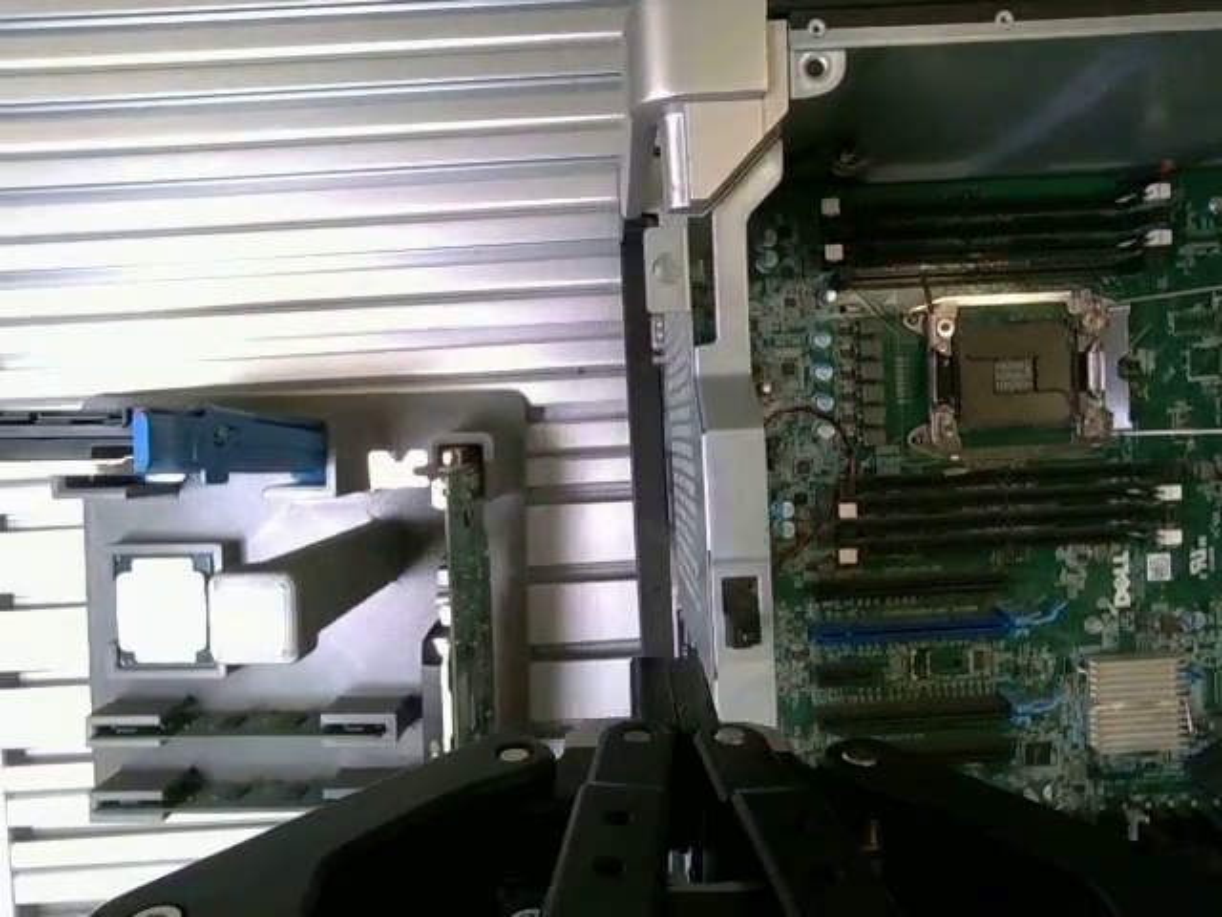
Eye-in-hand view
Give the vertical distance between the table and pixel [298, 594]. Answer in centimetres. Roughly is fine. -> 14 cm
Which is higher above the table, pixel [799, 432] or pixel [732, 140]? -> pixel [732, 140]
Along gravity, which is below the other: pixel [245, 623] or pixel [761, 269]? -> pixel [761, 269]
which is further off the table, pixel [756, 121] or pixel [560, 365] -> pixel [756, 121]
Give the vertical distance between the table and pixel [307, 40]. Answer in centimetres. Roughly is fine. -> 0 cm
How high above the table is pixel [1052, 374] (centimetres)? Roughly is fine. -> 2 cm
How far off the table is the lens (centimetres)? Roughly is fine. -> 37 cm
